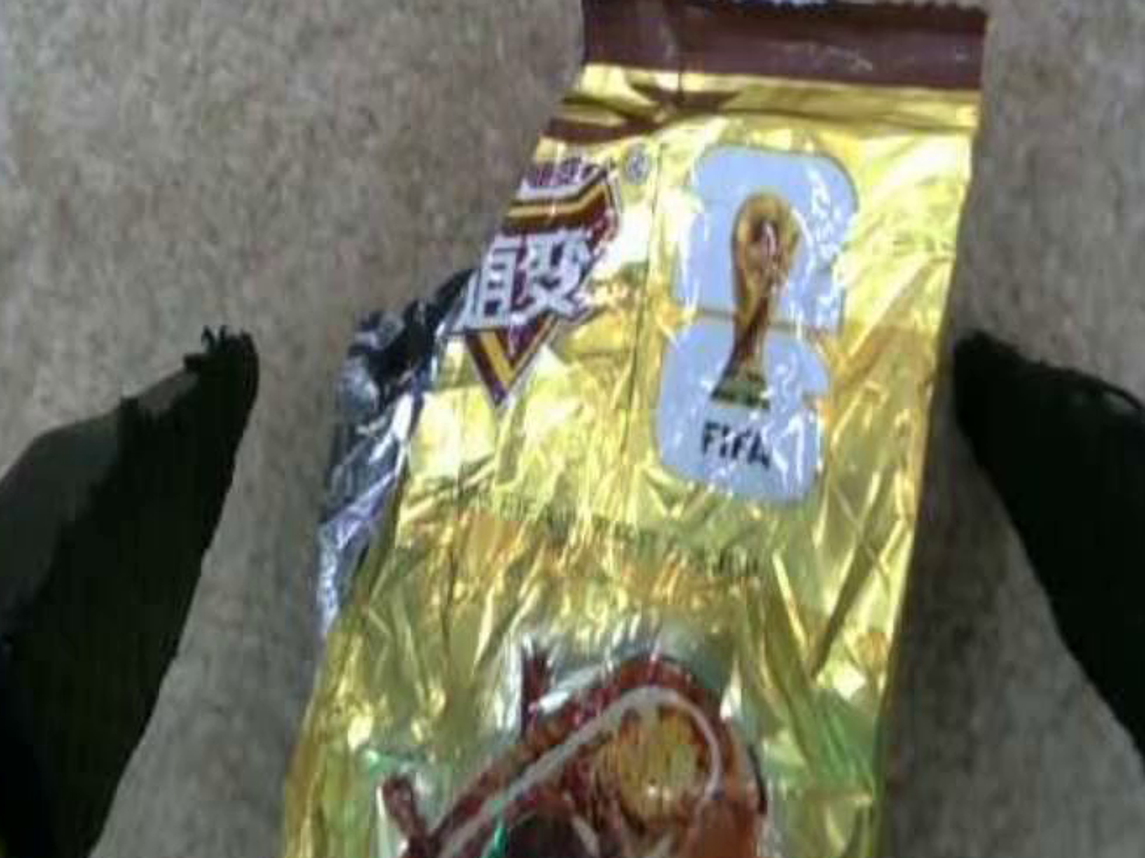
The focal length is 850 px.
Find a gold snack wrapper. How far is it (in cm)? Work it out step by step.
Position in the image: (603, 678)
Endpoints: (412, 433), (916, 502)
Span in pixels = sqrt((916 - 412)^2 + (502 - 433)^2) = 509 px
Physical span: about 5.8 cm
Depth = focal length * physical span / span in pixels = 850 * 5.8 / 509 = 9.7 cm
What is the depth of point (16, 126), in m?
0.133
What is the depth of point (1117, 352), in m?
0.110
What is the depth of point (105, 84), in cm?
13.2
